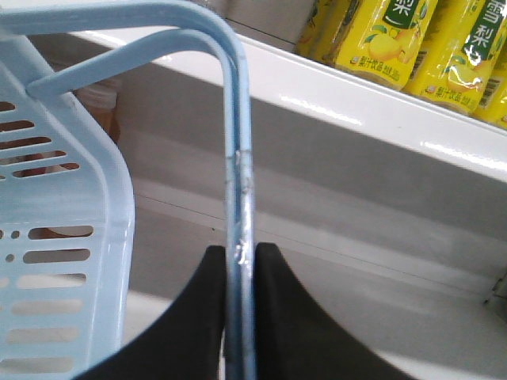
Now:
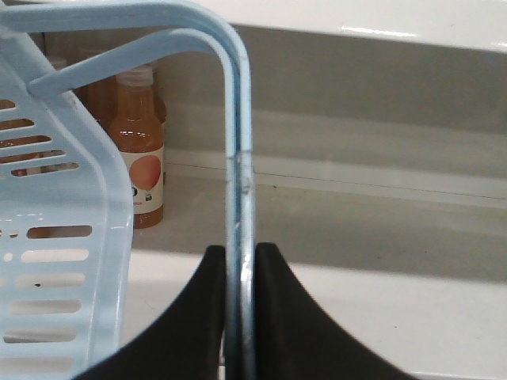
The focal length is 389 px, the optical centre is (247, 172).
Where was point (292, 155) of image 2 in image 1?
hidden
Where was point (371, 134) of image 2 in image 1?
[310, 195]
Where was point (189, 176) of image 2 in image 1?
hidden
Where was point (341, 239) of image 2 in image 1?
hidden
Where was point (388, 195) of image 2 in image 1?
[317, 256]
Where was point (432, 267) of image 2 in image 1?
hidden
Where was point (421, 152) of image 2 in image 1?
[351, 220]
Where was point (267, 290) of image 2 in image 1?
on the gripper
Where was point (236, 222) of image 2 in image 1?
moved
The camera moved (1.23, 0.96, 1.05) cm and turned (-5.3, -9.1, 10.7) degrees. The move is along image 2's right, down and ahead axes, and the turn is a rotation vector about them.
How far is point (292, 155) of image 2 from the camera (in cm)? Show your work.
Match in image 1: hidden, so can't triangulate
Estimated depth ≈ 59.4 cm
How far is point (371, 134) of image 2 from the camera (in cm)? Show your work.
Match in image 1: (310, 195)
Lens distortion: small
With the camera's turn undone = (310, 195) rotated by (5.3, 9.1, -10.7) degrees = (375, 141)
Disparity in y = 141 − 134 = 7 px, too small to triangulate
Estimated depth ≈ 58.4 cm
